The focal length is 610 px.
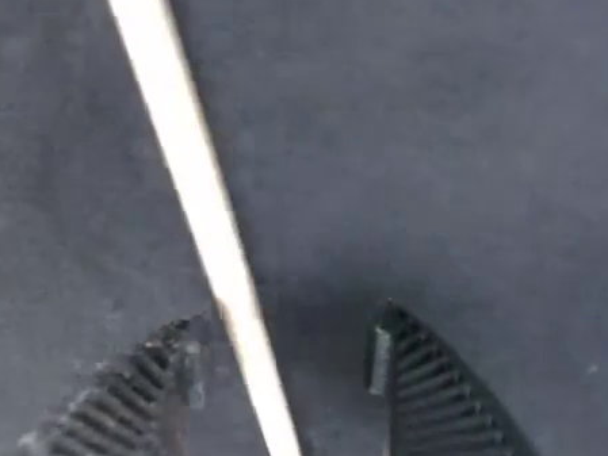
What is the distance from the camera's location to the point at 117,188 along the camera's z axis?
4.85 inches

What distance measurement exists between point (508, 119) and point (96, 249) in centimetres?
8.7

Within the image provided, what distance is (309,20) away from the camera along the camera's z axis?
11.3 cm

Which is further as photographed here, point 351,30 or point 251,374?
point 251,374

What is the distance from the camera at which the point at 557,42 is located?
4.61 inches

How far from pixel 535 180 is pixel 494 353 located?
0.042 meters

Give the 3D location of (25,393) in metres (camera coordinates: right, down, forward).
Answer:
(-0.067, 0.040, 0.143)

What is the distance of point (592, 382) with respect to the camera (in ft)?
0.494

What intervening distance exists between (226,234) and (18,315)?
5.3 cm

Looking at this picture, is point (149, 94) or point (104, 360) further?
point (104, 360)

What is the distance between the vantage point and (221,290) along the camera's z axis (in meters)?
0.131

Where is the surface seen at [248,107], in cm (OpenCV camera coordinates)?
(-1.1, -2.3, 11.9)

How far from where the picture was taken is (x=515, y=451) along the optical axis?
91mm

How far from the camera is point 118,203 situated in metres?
0.125

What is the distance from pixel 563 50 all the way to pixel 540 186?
0.086 feet

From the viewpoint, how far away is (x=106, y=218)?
0.126 metres

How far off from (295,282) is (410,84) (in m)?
0.047

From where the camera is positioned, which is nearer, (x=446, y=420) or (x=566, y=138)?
(x=446, y=420)

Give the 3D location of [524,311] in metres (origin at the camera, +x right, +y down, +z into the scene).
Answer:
(0.049, 0.019, 0.141)

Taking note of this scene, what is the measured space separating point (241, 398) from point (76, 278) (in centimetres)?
4.9

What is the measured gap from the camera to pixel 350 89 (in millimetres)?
119
